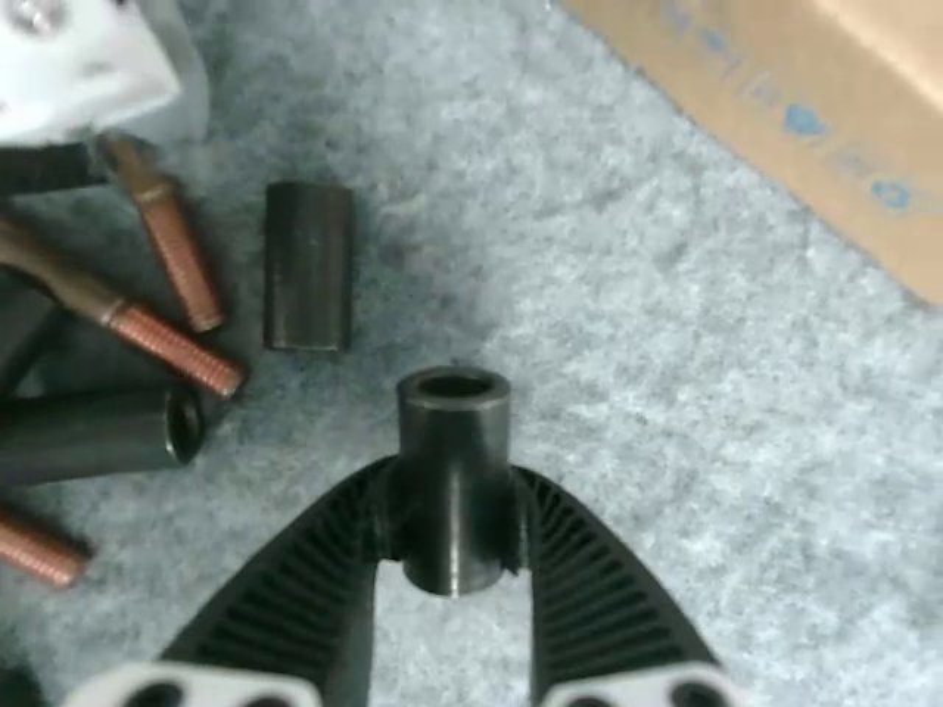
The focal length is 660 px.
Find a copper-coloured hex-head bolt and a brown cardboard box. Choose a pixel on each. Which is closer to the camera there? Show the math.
Copper-coloured hex-head bolt: pixel (155, 195), depth ≈ 13.6 cm
Brown cardboard box: pixel (822, 89), depth ≈ 11.4 cm
Depths: 11.4 < 13.6
Closer: brown cardboard box
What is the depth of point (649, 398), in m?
0.15
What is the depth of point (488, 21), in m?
0.15
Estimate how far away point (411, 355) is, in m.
0.14
